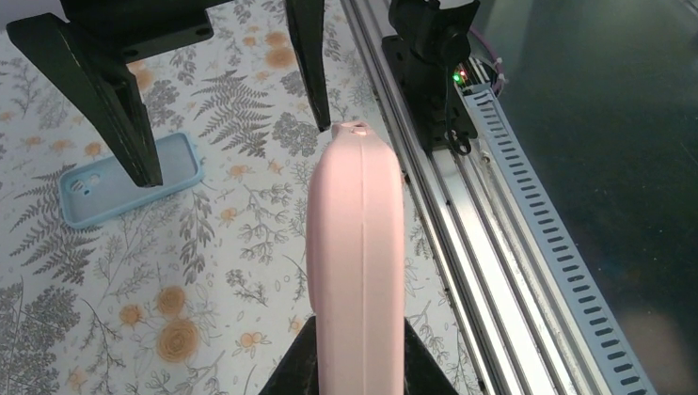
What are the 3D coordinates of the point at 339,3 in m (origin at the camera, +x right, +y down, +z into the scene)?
(-0.016, -0.304, 0.630)

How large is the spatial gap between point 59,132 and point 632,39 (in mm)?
800

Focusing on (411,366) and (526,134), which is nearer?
(411,366)

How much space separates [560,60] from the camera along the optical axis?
57.0 centimetres

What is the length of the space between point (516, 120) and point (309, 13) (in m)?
0.413

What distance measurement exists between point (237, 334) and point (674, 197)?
504 mm

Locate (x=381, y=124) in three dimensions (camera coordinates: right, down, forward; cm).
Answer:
(4.1, -9.3, 51.6)

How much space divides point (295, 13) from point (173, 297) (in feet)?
1.078

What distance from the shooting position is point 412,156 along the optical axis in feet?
1.623

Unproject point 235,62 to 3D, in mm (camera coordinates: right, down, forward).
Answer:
(-158, -188, 563)

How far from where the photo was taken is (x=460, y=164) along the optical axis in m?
0.487

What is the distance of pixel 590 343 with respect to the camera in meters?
0.386

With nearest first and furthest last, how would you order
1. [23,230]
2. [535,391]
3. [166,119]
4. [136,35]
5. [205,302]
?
[136,35] < [535,391] < [205,302] < [23,230] < [166,119]

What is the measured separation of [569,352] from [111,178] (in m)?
0.515

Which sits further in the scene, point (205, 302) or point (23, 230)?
point (23, 230)

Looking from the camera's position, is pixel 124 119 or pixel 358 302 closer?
pixel 358 302

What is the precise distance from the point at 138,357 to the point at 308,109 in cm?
33.3

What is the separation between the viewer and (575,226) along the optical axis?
445 millimetres

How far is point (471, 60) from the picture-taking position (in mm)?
564

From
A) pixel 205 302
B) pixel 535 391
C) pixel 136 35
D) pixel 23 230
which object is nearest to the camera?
pixel 136 35

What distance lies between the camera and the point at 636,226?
44.5 centimetres

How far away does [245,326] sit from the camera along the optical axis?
1.288 ft

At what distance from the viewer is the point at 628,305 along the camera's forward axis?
40.3cm
